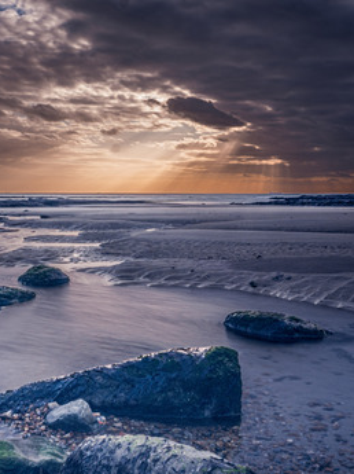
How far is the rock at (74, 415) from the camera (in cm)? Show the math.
Edge pixels: (45, 416), (97, 420)
Real span ~ 28.1 cm
Span in pixels = sqrt((97 - 45)**2 + (420 - 416)**2) = 52 px
Focal length ~ 510 px
Depth = focal length * real span / span in pixels = 510 * 28.1 / 52 = 275.6 cm
